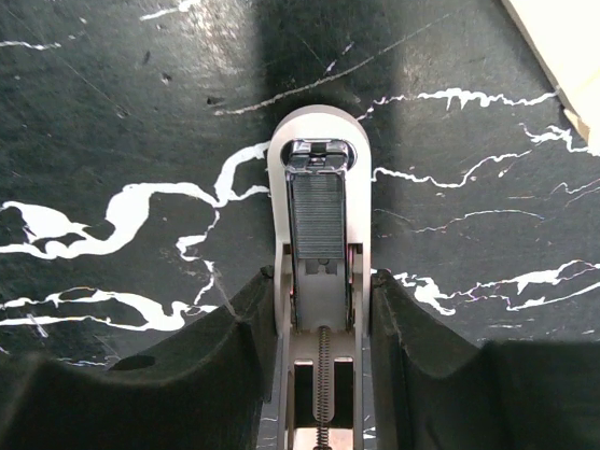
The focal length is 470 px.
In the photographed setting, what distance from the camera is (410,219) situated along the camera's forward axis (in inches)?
5.76

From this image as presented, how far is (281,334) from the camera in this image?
0.136 meters

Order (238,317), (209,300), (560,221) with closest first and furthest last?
1. (238,317)
2. (560,221)
3. (209,300)

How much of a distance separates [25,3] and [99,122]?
31mm

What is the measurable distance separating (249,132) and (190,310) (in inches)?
3.02

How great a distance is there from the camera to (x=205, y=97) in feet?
0.415

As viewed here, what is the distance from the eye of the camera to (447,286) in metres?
0.163

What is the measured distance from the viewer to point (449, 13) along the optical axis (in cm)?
10.9

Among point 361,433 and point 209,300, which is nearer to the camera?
point 361,433

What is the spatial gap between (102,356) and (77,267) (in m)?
0.048

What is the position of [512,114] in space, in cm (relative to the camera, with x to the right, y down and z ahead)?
(5.9, -3.1, 12.3)

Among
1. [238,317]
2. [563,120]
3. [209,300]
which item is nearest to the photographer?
[238,317]

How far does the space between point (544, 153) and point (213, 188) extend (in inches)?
3.88

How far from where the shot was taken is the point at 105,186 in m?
0.146

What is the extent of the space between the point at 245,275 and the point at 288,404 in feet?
0.160

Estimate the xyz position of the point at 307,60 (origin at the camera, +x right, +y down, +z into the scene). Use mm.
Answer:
(2, -42, 119)

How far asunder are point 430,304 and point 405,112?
0.077 meters

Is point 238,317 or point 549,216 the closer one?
point 238,317

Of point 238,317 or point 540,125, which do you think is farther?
point 540,125

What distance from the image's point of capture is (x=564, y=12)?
93 mm

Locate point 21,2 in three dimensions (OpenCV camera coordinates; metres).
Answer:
(-0.065, -0.052, 0.115)

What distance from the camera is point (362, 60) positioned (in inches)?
4.63

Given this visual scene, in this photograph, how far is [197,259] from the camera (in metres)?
0.161
